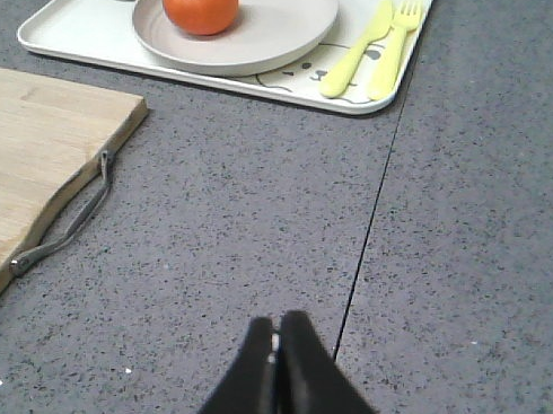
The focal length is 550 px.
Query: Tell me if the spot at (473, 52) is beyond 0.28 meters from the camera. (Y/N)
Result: Y
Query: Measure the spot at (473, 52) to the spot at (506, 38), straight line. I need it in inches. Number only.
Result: 1.6
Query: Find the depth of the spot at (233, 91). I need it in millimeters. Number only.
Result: 495
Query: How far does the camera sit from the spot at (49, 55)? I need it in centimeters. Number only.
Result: 54.6
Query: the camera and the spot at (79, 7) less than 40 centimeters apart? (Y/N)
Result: N
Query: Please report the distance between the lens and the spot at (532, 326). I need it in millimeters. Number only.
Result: 326
